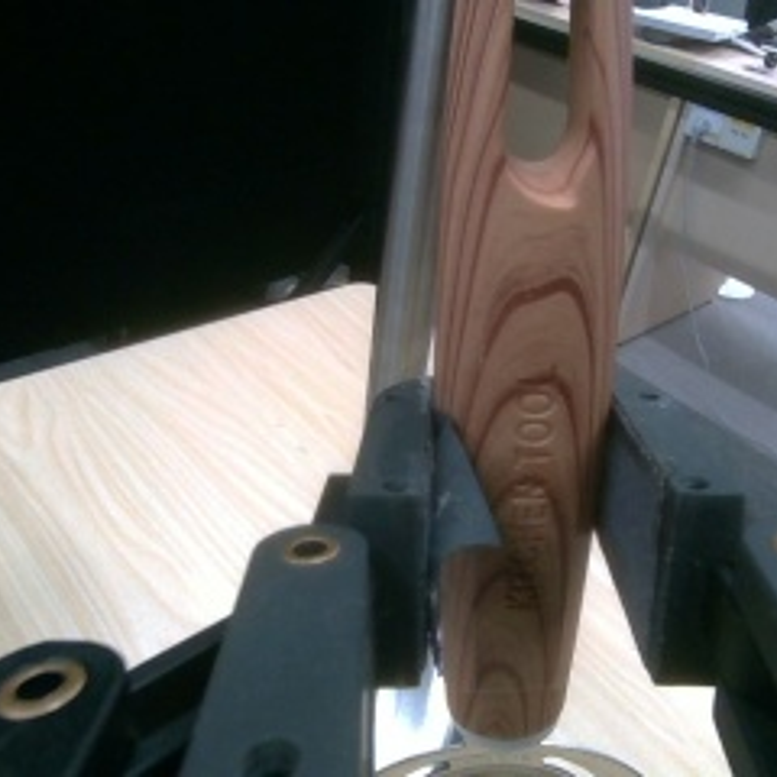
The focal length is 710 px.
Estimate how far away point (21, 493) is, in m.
0.439
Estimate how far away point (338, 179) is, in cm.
149.6
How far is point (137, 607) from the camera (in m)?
0.392
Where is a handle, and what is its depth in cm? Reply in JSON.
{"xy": [532, 215], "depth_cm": 8.3}
